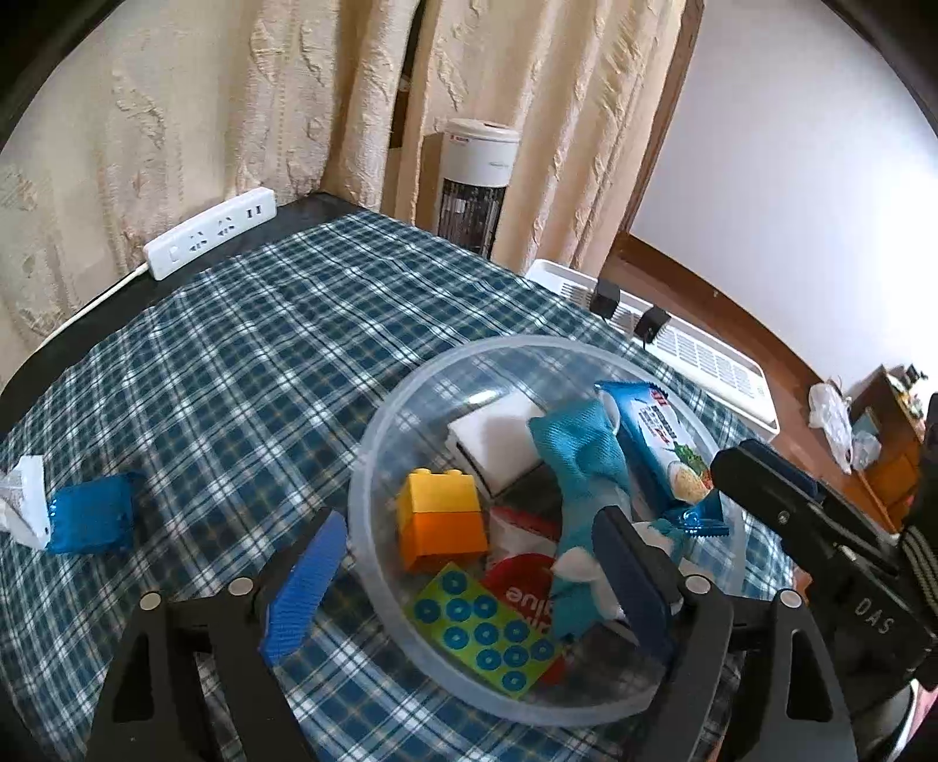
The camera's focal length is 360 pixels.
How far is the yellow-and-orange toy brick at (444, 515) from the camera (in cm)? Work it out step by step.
Actual size ≈ 3.9 cm
Endpoints: (396, 523), (482, 510)
Size in the image = √((482 - 396)² + (523 - 510)²) = 87 px
Depth = focal length · actual size / size in the image = 360 · 3.9 / 87 = 16.1 cm
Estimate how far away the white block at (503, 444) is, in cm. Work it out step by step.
Actual size ≈ 4.3 cm
Endpoints: (476, 409), (525, 472)
Size in the image = √((525 - 476)² + (472 - 409)²) = 80 px
Depth = focal length · actual size / size in the image = 360 · 4.3 / 80 = 19.4 cm
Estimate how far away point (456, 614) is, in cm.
12.2
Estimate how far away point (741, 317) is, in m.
1.926
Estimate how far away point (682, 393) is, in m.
0.269
